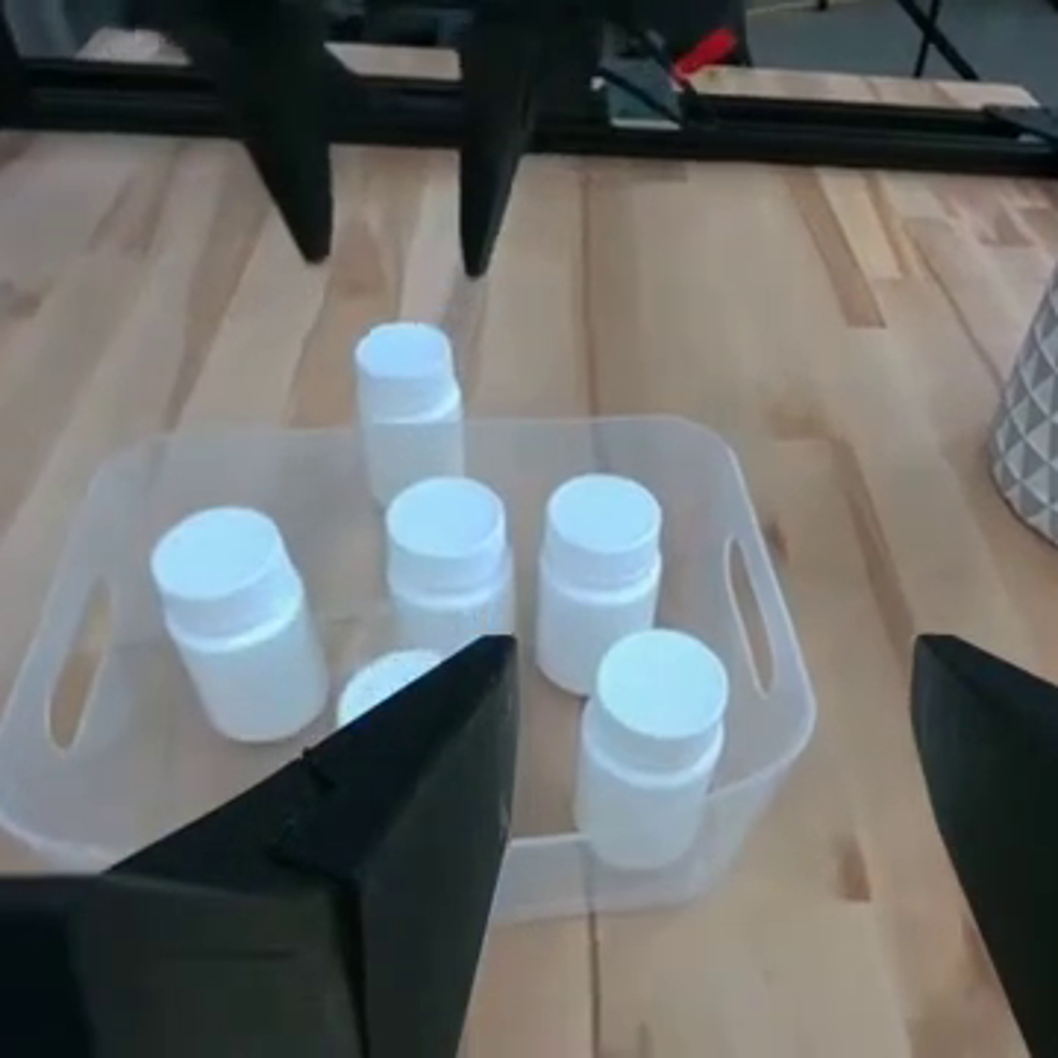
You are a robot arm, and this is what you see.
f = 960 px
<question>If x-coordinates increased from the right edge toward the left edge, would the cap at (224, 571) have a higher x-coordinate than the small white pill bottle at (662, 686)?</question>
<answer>yes</answer>
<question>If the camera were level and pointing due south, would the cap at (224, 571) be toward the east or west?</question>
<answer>east</answer>
